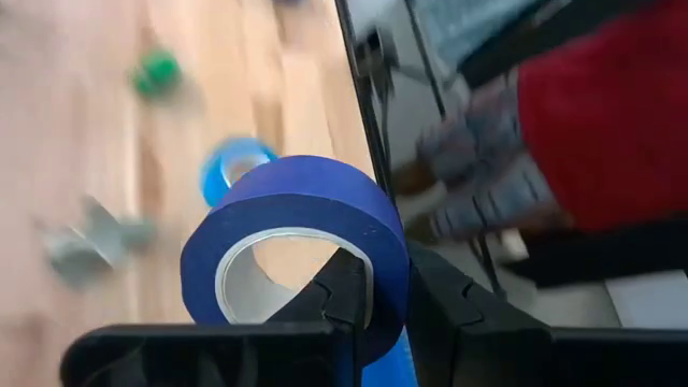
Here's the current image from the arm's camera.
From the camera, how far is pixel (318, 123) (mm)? 366 mm
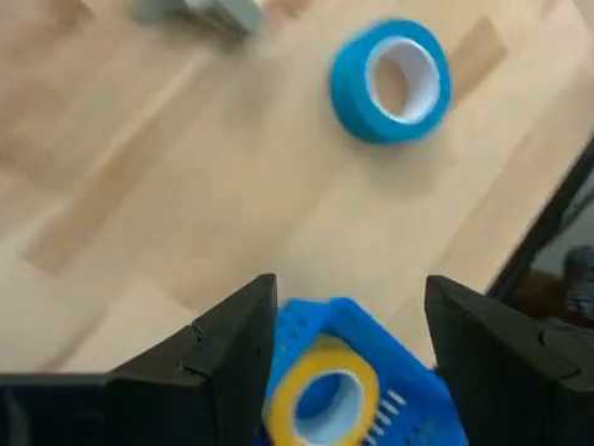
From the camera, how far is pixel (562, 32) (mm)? 274 mm
